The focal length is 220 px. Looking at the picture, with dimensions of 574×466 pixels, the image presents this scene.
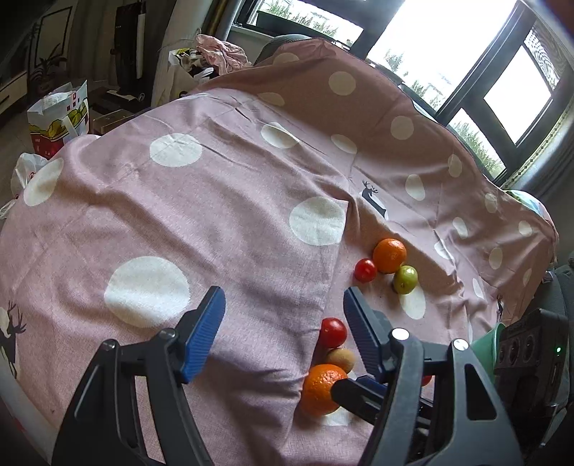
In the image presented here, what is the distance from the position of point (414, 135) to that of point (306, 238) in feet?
1.513

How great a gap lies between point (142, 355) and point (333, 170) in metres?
0.316

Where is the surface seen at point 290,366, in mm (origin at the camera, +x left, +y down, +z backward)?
(-2, 87, -126)

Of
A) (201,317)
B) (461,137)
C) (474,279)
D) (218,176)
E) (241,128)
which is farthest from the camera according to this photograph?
(461,137)

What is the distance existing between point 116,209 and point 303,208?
0.196 m

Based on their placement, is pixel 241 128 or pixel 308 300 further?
pixel 241 128

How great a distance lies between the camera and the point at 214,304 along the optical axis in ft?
0.337

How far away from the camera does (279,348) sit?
13.8 cm

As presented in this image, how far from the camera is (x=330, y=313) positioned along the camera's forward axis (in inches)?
7.82

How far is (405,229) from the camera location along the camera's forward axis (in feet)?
1.162

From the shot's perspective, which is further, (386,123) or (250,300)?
(386,123)

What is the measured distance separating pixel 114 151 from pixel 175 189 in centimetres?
10.3

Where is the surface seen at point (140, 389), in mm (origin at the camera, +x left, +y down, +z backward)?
(97, 102, -93)

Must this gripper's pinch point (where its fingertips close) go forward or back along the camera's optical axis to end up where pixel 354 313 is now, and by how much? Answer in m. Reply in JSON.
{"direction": "back", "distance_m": 0.033}

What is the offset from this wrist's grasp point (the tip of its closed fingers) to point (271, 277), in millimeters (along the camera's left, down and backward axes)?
(14, 1, -52)

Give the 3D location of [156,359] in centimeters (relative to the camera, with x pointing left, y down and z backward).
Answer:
(4.6, 4.4, -5.8)

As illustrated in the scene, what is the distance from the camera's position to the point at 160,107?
0.877ft

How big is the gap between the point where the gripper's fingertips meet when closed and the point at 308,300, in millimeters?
42

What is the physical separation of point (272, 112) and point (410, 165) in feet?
1.126

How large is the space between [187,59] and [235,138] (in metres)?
0.359

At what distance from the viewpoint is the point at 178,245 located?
0.169 metres

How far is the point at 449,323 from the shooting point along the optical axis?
0.829ft

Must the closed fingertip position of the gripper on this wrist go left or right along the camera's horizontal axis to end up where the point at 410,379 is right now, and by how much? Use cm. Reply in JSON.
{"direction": "right", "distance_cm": 3.9}

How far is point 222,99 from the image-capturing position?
334 millimetres

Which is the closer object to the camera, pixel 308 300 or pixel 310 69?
pixel 308 300

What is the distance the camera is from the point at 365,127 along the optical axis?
18.16 inches

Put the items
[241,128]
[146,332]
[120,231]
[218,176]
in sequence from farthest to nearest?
1. [241,128]
2. [218,176]
3. [120,231]
4. [146,332]
